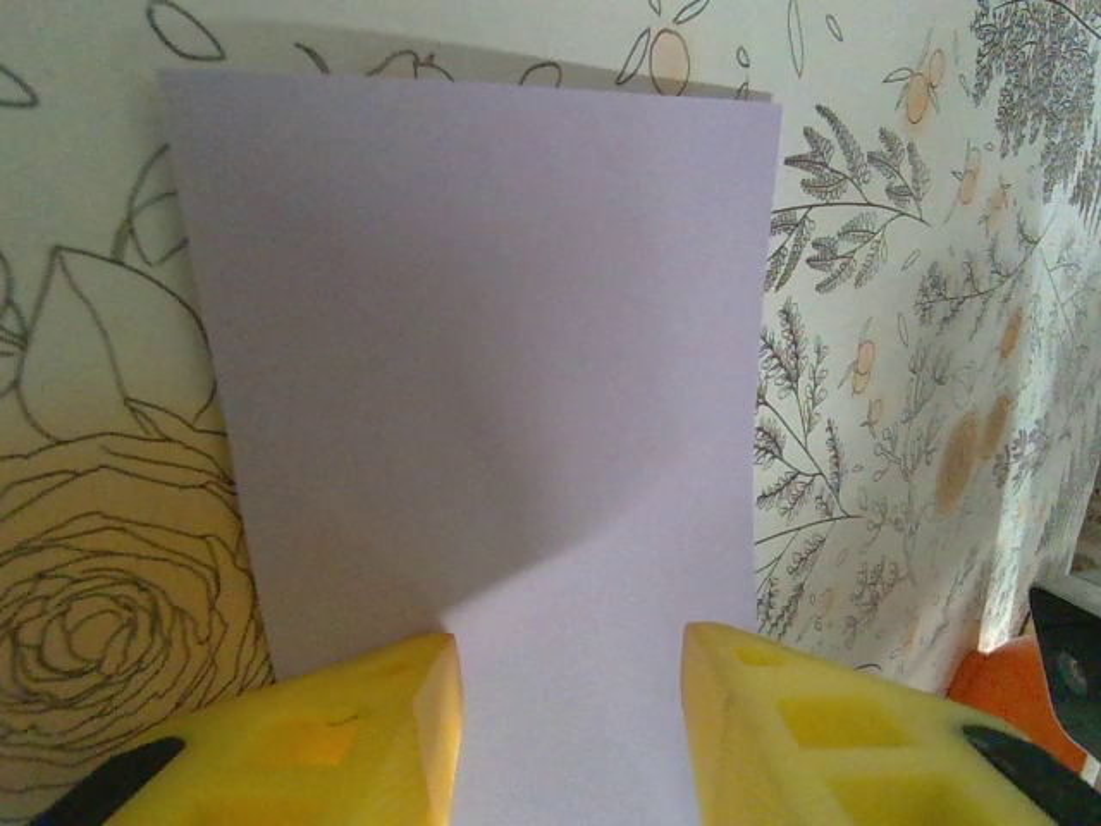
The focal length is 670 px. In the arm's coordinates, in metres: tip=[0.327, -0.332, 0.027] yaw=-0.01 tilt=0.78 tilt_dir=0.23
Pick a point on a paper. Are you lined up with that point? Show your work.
Paper: pixel (479, 296)
Going straight down, the gripper lands at: (518, 626)
Error right in the picture ≈ -0.004 m
Error up in the picture ≈ 0.050 m
Picture right, in the arm's axes = (cos(yaw), sin(yaw)) = (cos(-0.01), sin(-0.01)) = (1.000, -0.010)
Picture up, in the arm's axes = (-sin(yaw), cos(yaw)) = (0.010, 1.000)
Move = error right × picture right + error up × picture up = -0.004 × (1.000, -0.010) + 0.050 × (0.010, 1.000) = (-0.004, 0.050) m
Target = tip + move = (0.327, -0.332) + (-0.004, 0.050) = (0.323, -0.282) m
Distance to move = √((-0.004)² + 0.050²) = 0.050 m
Lined up (within 0.02 m)? 0.050 ≥ 0.02, so no
